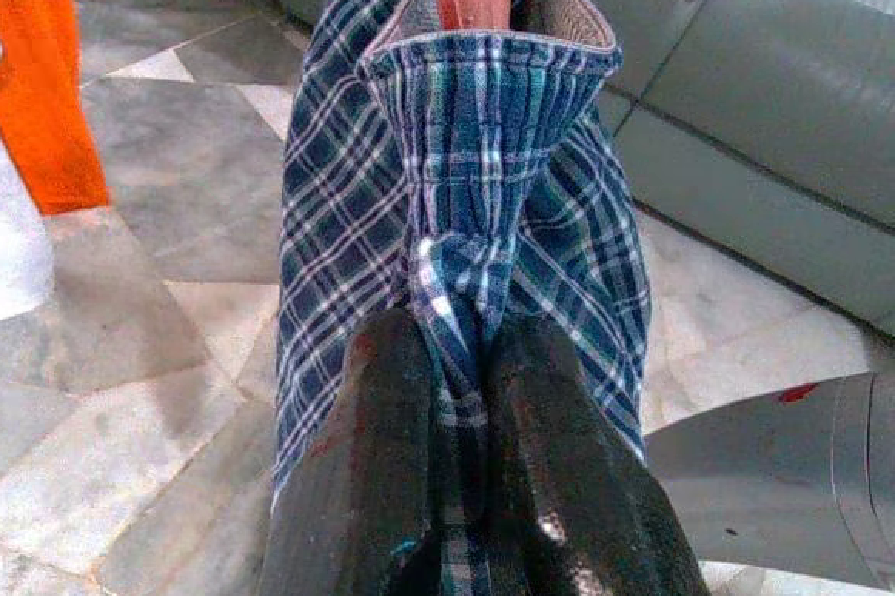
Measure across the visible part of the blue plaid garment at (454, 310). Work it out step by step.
True span ≈ 9.1 cm
Edge pixels: (282, 305), (647, 316)
Apparent span = √((647 − 282)² + (316 − 305)²) = 365 px
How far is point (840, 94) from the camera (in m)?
0.850
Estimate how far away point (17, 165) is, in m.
0.797
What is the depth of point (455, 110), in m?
0.084
